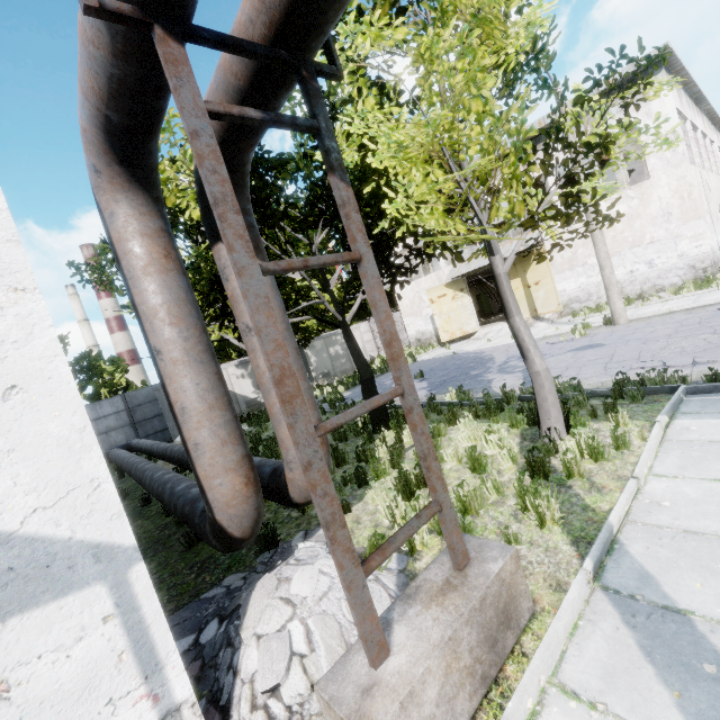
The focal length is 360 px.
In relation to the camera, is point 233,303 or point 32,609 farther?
point 233,303

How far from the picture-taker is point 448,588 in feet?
9.25

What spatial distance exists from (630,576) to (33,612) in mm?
4493

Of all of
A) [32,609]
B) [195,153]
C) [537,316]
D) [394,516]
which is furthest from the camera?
[537,316]

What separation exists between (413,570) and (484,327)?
23.9 m

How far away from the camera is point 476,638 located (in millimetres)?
2576

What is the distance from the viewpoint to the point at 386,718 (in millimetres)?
2039

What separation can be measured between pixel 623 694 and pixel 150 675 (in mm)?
3216

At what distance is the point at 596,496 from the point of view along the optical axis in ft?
14.1

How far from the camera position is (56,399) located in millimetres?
2504

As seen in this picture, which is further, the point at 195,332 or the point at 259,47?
the point at 195,332

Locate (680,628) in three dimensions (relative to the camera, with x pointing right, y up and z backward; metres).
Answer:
(2.29, -1.92, -2.58)

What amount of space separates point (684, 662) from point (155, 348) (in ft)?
15.5

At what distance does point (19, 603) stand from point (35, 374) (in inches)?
56.9

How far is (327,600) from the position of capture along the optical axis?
3.51 m

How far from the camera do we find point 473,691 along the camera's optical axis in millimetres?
2479

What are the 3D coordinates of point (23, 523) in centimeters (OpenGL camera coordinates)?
(-216, -105, -231)

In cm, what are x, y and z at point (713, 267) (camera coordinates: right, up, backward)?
(1579, 414, -1606)

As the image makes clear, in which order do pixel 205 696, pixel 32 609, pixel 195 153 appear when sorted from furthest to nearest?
pixel 205 696 → pixel 32 609 → pixel 195 153

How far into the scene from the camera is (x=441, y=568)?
10.0 ft

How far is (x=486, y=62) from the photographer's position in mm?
3969

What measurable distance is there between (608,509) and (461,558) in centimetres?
218

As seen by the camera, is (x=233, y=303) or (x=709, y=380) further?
(x=709, y=380)
